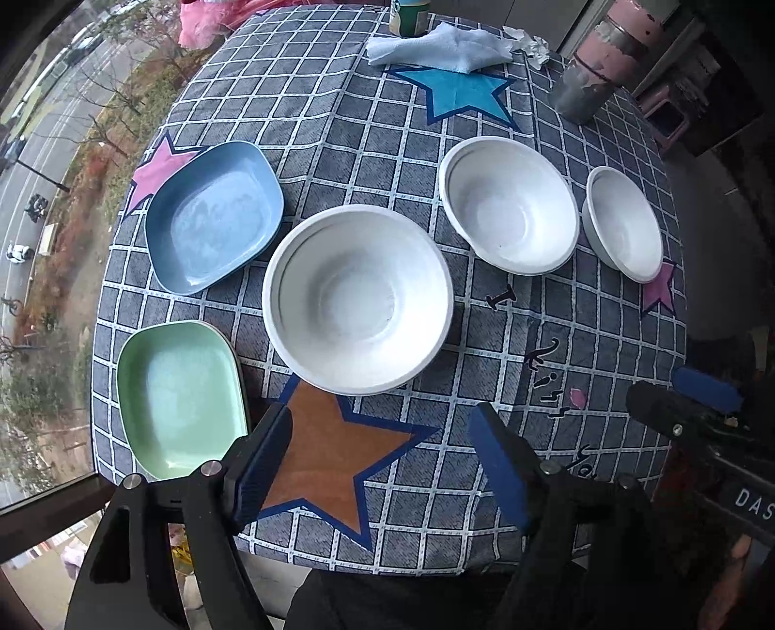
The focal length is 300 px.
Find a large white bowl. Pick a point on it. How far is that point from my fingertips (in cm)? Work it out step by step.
Where the fingertips would meet: pixel (379, 408), depth ~ 13.1 cm
Large white bowl: pixel (359, 285), depth ~ 23.8 cm
Ahead = object depth - fingertip depth = 23.8 - 13.1 = 10.7 cm
Right of the fingertips ~ -1.7 cm
Down from the fingertips ~ -7.1 cm
Total distance = sqrt(ahead**2 + right**2 + down**2) = sqrt(10.7**2 + (-1.7)**2 + (-7.1)**2) = 13.0 cm
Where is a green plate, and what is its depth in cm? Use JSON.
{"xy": [181, 401], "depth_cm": 22.2}
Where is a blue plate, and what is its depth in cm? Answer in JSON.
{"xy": [216, 213], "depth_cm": 23.8}
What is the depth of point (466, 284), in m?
0.244
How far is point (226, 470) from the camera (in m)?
0.071
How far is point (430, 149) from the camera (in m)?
0.250
